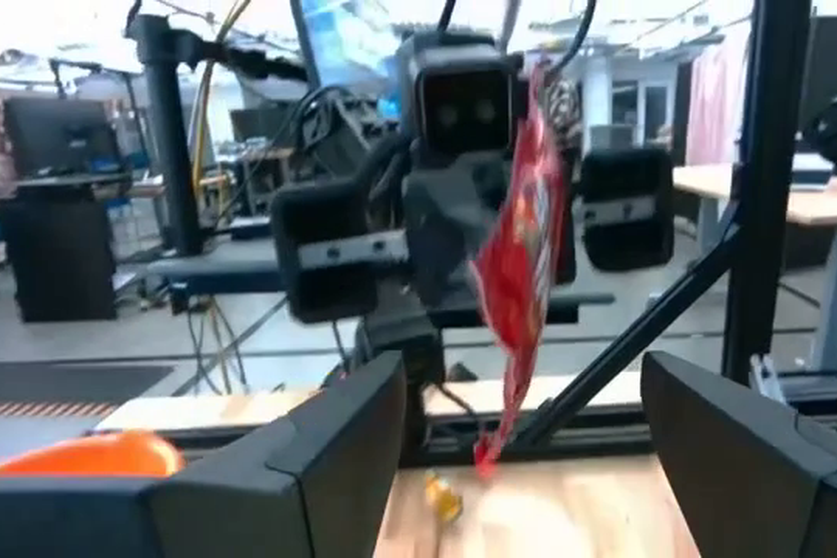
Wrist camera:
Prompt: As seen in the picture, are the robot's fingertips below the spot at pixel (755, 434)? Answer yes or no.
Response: No.

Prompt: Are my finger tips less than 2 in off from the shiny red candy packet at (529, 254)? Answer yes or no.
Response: Yes.

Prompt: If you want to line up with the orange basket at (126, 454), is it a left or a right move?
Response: Left, as far as I can tell.

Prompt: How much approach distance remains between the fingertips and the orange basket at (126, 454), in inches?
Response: The orange basket at (126, 454): 7.9 in.

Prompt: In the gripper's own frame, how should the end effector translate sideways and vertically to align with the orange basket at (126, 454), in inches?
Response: Shift 10.6 in left and 7.3 in down.

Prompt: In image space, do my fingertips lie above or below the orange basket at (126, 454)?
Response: In the photo, the fingertips are above the orange basket at (126, 454).

